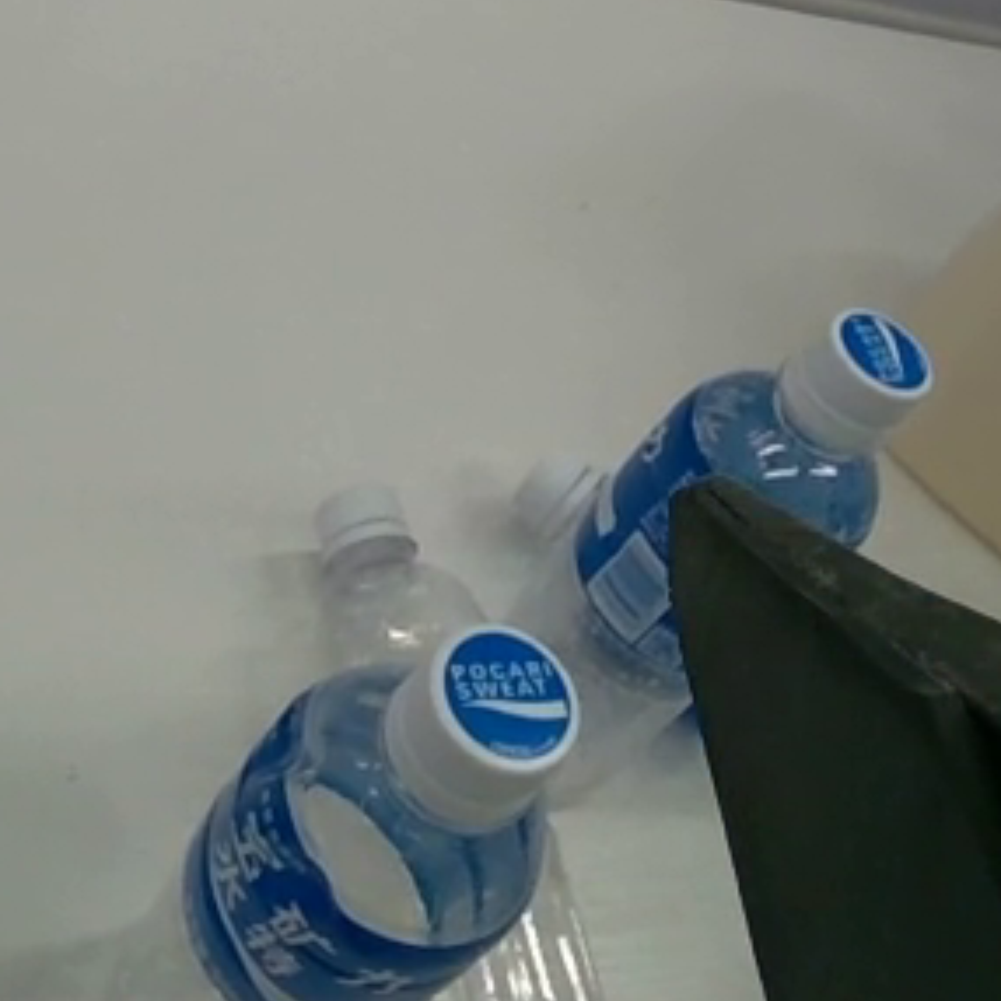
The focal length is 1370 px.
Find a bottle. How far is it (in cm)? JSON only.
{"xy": [369, 855], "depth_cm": 25.3}
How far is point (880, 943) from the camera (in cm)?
9.2
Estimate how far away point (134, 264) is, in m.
0.548
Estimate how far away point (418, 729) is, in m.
0.238
